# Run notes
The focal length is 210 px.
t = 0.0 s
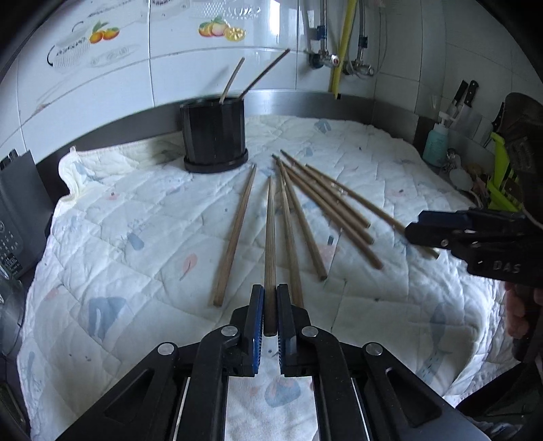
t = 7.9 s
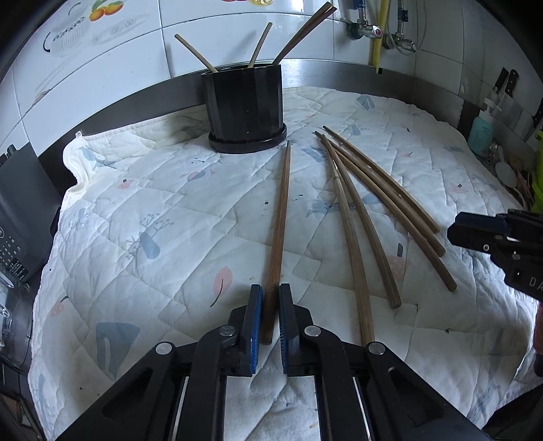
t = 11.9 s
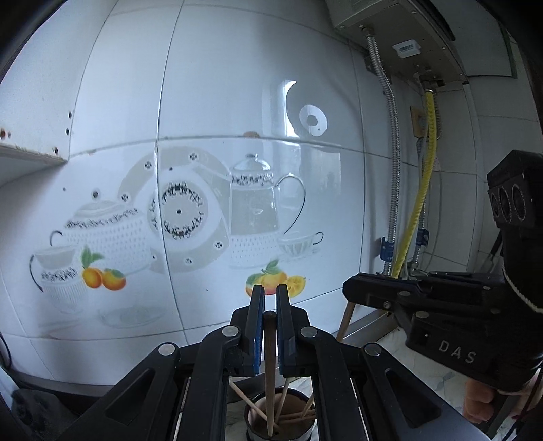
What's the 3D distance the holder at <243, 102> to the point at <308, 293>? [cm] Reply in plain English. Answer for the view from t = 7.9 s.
The actual distance between the holder at <243, 102> and the point at <308, 293> is close to 21.5cm.
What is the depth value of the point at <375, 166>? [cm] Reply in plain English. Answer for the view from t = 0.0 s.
The depth at the point at <375, 166> is 34.7cm.
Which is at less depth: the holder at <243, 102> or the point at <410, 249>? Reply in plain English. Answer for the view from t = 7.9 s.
When the holder at <243, 102> and the point at <410, 249> are compared by distance to the camera, the closer is the point at <410, 249>.
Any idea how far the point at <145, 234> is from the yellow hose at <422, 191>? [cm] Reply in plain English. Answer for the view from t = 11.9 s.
The estimated distance from the yellow hose at <422, 191> to the point at <145, 234> is 47.2cm.
